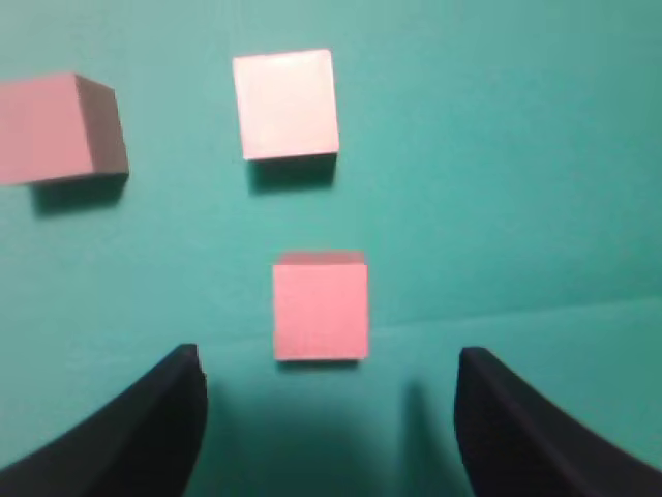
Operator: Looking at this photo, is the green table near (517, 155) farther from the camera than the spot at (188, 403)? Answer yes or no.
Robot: Yes
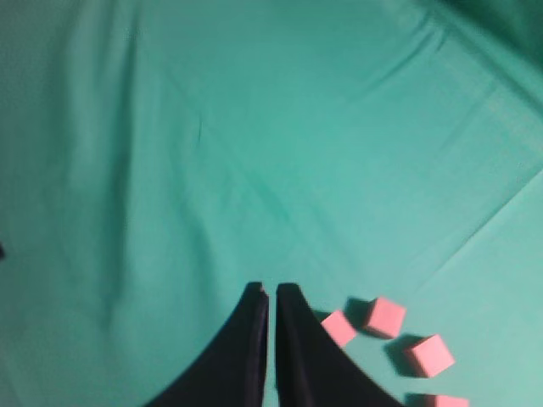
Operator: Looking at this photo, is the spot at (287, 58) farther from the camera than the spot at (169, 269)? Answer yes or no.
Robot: Yes
